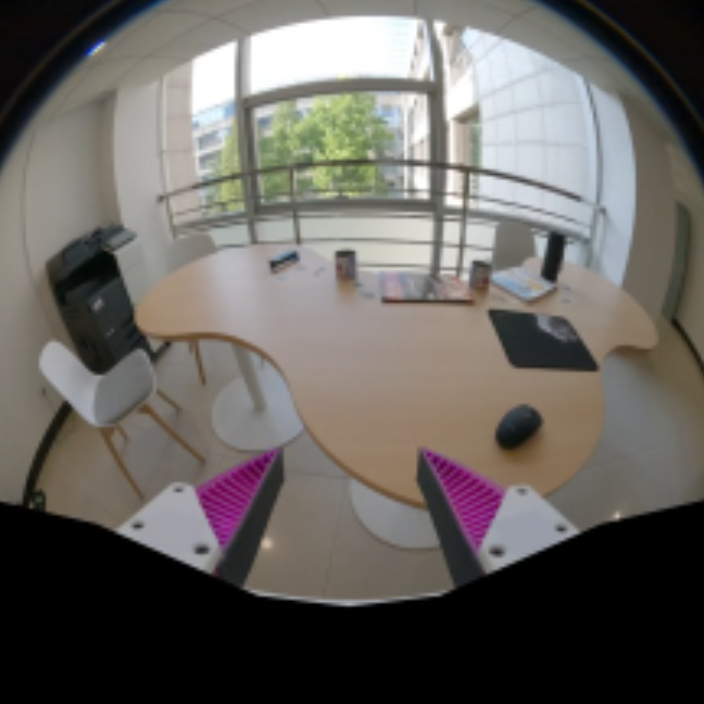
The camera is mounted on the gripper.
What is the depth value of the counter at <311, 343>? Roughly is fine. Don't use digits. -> Sixty-six centimetres
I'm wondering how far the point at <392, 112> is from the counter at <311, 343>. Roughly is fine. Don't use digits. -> One hundred ninety-eight centimetres
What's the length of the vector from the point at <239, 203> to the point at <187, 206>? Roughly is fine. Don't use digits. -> Fifty-nine centimetres
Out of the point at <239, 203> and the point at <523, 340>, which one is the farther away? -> The point at <239, 203>
